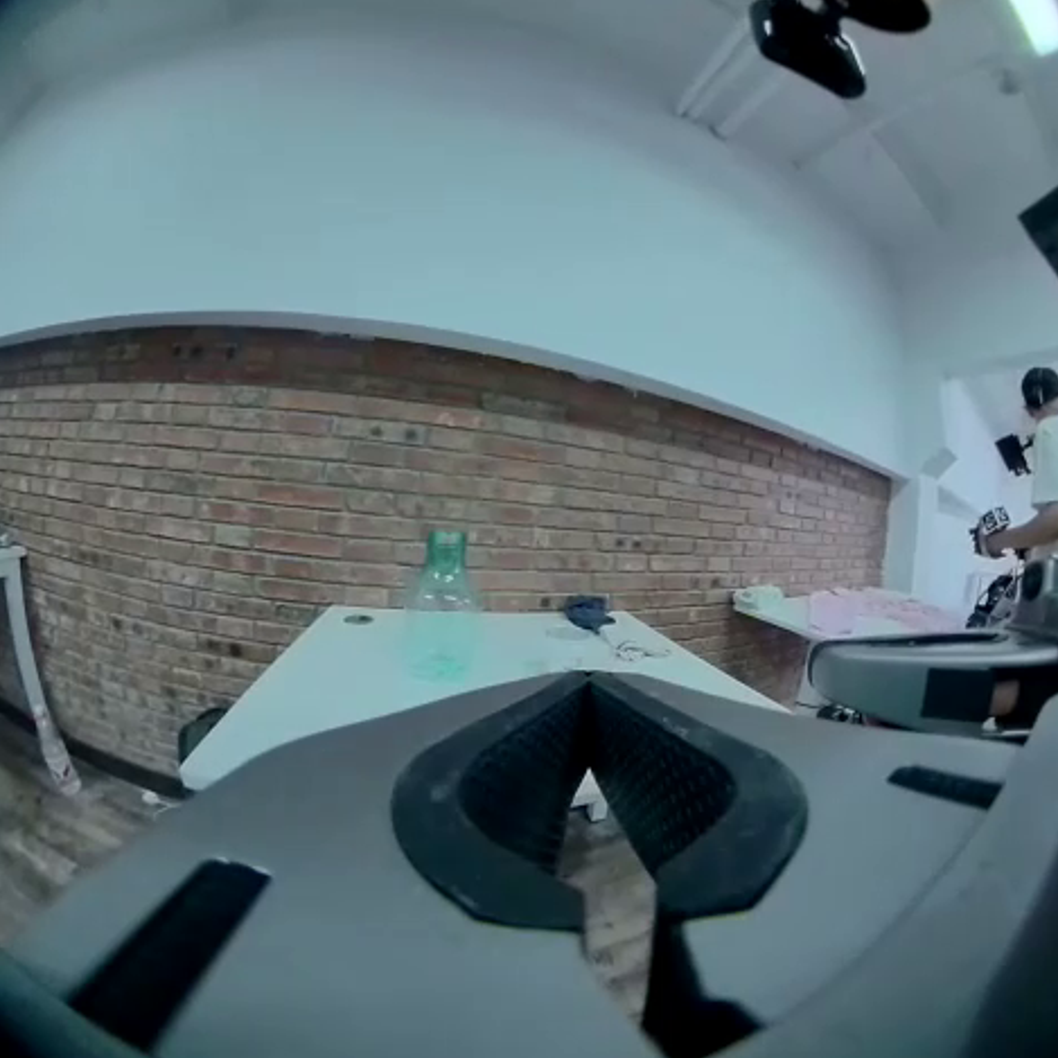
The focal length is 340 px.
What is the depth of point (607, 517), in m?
0.945
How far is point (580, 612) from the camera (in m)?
0.834
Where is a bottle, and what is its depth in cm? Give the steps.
Position in the image: (441, 601)
Edge pixels: (404, 605), (479, 605)
Size in the image = 479 - 404 = 75 px
Physical size ≈ 11.6 cm
Depth = focal length × physical size / size in the image = 340 × 11.6 / 75 = 52.6 cm
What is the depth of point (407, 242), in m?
0.604
